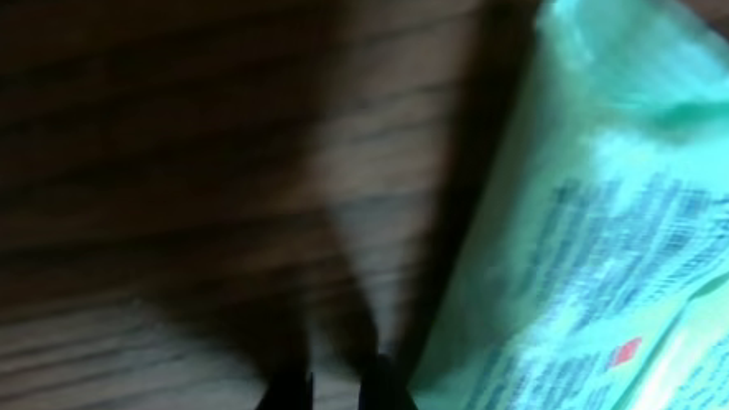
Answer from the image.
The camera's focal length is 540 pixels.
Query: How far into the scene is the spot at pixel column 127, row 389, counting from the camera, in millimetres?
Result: About 88 millimetres from the camera.
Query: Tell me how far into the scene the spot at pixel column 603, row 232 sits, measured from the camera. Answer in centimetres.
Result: The spot at pixel column 603, row 232 sits about 6.3 centimetres away.
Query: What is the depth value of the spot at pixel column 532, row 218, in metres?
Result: Its depth is about 0.065 metres.
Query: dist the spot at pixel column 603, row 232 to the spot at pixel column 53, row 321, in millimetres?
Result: I'd say 77 millimetres.
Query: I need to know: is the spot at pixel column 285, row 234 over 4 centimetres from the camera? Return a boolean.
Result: true
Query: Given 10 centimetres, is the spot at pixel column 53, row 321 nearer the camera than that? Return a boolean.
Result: true
